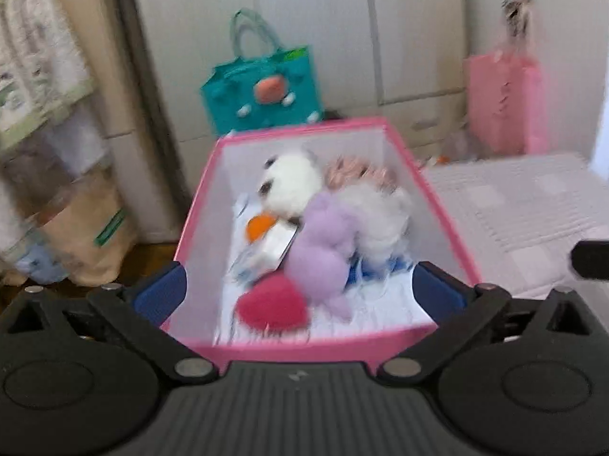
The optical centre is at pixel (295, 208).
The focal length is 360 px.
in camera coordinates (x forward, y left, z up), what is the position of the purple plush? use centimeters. (30.6, -1.9, -7.1)
